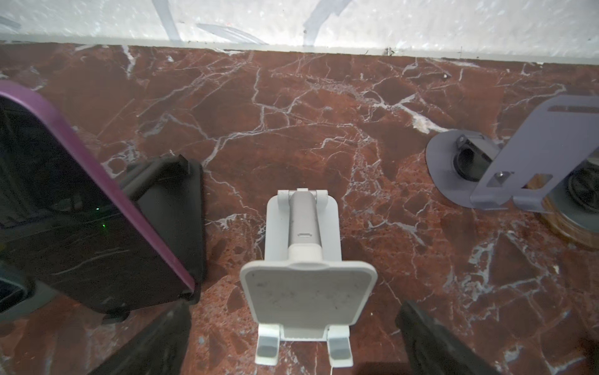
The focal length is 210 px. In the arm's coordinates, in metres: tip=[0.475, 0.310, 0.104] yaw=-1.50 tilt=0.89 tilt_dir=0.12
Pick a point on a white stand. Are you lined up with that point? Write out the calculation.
White stand: pixel (306, 292)
Going straight down, the gripper lands at: (291, 306)
Gap right in the image ~ 0.008 m
Gap up in the image ~ 0.006 m
Image right, in the arm's axes = (cos(yaw), sin(yaw)) = (cos(-1.50), sin(-1.50)) = (0.071, -0.997)
Image up, in the arm's axes = (-sin(yaw), cos(yaw)) = (0.997, 0.071)
Move = gap right * image right + gap up * image up = 0.008 * (0.071, -0.997) + 0.006 * (0.997, 0.071) = (0.007, -0.008) m
Target = tip + move = (0.475, 0.310) + (0.007, -0.008) = (0.482, 0.302) m
Length of the move = sqrt(0.007**2 + (-0.008)**2) = 0.011 m
Lined up (within 0.02 m)? 0.011 < 0.02, so yes
